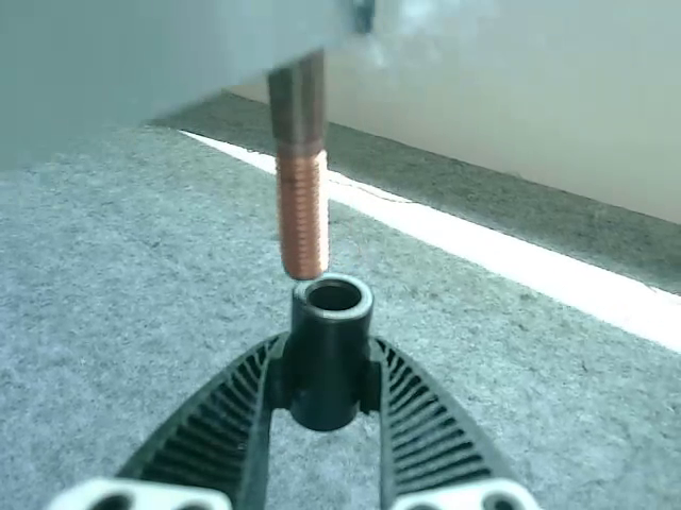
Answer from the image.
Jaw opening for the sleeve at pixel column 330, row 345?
2.0 centimeters
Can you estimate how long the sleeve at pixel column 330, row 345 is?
3.9 centimeters
